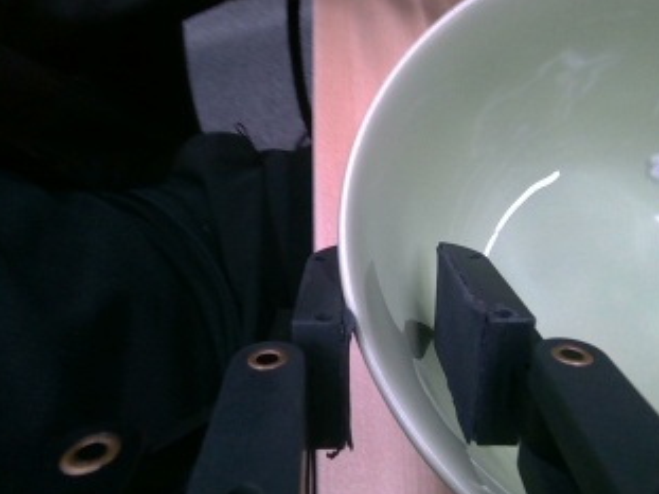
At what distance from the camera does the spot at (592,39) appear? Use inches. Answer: Around 4.4 inches.
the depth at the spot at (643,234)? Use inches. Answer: I'd estimate 6.0 inches.
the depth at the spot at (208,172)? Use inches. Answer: It's roughly 12.4 inches from the lens.
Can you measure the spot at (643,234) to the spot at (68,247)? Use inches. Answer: Estimated: 9.5 inches.
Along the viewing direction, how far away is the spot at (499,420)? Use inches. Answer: 3.0 inches.
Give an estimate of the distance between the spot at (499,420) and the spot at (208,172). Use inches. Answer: Somewhere around 10.8 inches.
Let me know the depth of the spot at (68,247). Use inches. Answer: Roughly 8.7 inches from the viewpoint.
